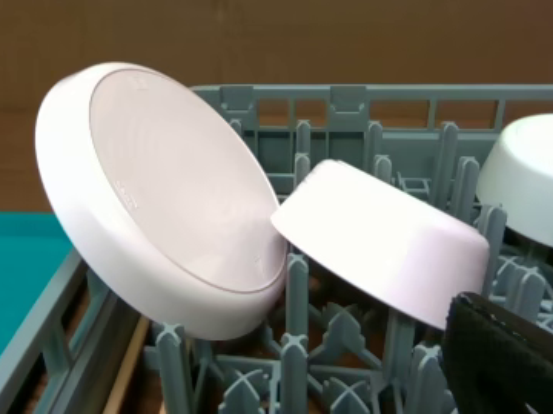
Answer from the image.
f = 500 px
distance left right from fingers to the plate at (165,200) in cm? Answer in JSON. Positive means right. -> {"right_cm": -2.2}
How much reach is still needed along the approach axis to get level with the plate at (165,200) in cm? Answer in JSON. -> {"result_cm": 14.7}
